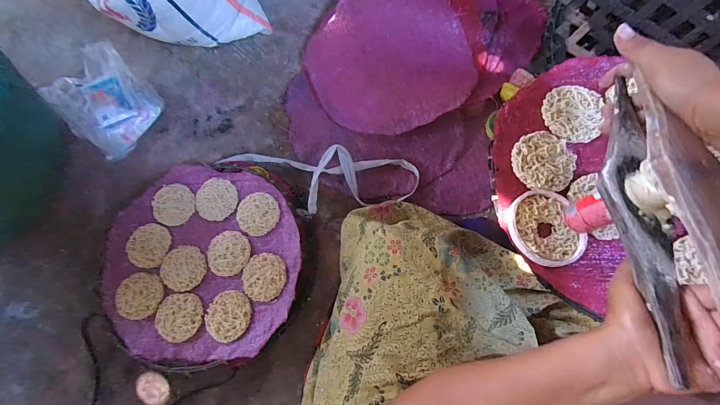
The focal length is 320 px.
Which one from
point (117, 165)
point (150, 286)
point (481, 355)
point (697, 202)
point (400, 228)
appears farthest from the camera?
point (117, 165)

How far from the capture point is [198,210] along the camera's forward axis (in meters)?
0.578

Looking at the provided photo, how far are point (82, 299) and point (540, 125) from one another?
2.805 feet

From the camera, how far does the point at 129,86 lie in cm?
65.8

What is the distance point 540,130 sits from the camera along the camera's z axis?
15.93 inches

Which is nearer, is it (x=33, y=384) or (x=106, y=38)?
(x=33, y=384)

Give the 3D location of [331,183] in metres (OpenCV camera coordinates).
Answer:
(-0.055, -0.037, 0.623)

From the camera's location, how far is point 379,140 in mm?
636

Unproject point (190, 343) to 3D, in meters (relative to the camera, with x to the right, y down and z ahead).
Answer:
(-0.281, 0.233, 0.525)

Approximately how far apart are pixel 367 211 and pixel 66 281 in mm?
571

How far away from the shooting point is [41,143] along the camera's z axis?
0.559m

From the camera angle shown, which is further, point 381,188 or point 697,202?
point 381,188

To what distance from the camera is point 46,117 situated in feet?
1.884

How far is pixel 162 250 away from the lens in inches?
22.12

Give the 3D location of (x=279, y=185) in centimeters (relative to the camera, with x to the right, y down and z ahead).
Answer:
(-15.3, -3.2, 60.3)

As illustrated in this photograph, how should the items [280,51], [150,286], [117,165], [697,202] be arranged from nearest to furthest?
[697,202], [150,286], [117,165], [280,51]

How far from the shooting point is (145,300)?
530 mm

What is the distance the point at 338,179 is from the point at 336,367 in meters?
0.333

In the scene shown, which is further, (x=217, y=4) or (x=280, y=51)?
(x=280, y=51)

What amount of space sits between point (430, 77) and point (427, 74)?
0.010 meters

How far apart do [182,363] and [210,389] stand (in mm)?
66

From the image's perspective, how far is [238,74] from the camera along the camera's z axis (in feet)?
2.295

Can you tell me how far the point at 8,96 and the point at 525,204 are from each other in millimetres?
777
